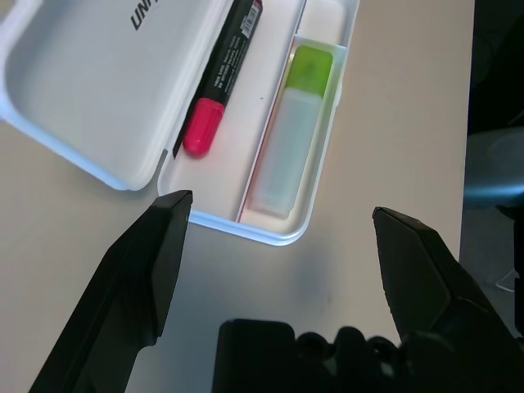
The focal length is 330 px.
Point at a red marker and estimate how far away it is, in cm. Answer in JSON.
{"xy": [230, 51], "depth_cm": 20.6}
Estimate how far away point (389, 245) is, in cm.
10.8
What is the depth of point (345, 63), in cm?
21.5
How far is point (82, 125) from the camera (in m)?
0.135
